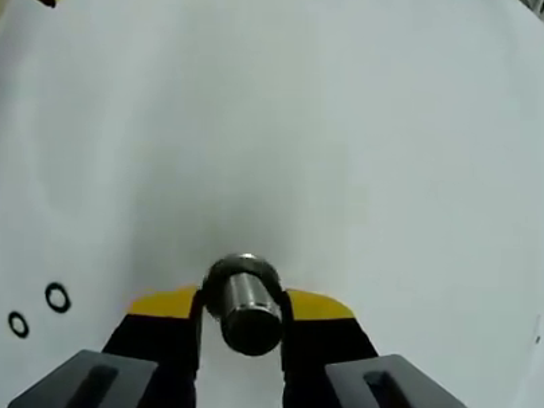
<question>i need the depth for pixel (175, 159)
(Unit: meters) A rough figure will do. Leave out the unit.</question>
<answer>0.14</answer>
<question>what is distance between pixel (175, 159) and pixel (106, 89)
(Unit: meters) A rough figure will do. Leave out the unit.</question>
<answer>0.06</answer>
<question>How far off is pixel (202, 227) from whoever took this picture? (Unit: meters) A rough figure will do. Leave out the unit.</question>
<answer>0.14</answer>
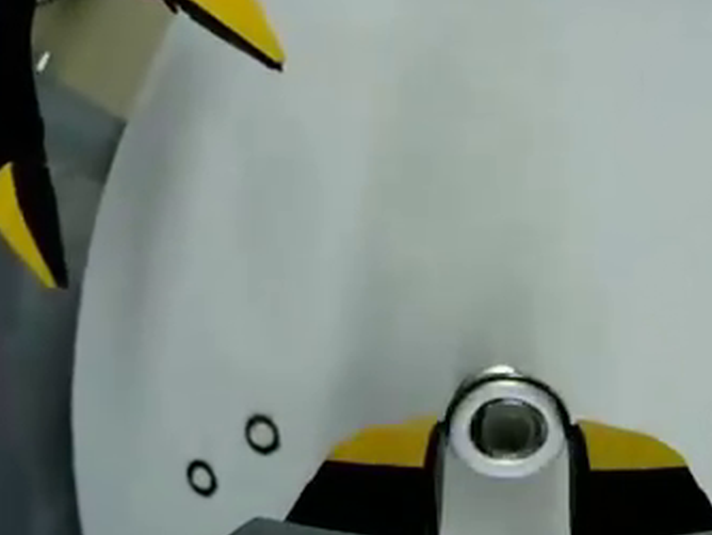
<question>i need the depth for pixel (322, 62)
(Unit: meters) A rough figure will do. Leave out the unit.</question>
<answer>0.24</answer>
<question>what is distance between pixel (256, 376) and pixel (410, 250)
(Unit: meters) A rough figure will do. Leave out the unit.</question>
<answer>0.09</answer>
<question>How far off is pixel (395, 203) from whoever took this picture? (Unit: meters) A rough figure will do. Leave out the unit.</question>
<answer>0.21</answer>
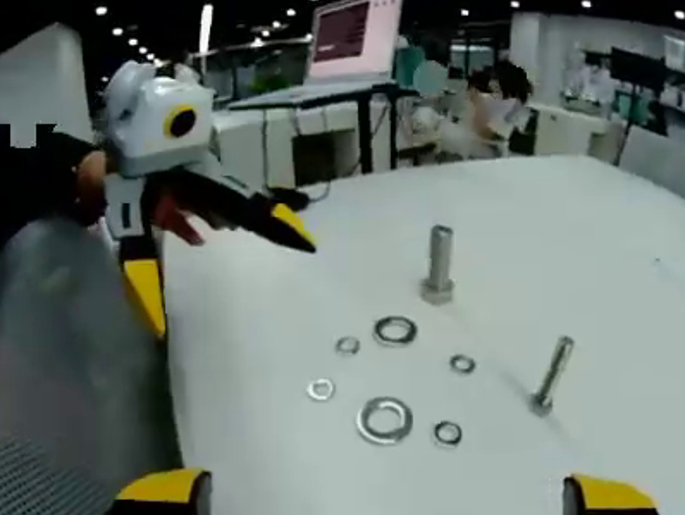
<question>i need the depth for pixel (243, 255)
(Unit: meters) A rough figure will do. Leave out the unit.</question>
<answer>0.43</answer>
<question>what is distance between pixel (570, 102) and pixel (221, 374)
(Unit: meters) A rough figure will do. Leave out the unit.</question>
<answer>4.84</answer>
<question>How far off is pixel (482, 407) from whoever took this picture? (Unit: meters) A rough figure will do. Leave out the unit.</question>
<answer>0.21</answer>
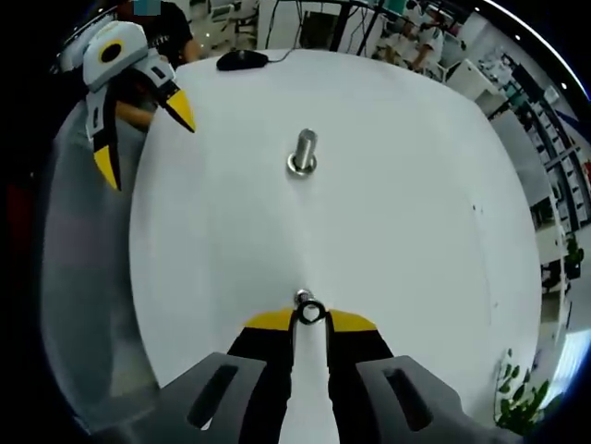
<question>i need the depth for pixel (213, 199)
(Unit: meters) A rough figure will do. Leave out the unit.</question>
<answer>0.21</answer>
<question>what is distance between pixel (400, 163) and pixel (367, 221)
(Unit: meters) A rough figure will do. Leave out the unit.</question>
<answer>0.13</answer>
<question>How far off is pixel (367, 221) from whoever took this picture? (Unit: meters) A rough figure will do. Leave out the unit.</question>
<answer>0.23</answer>
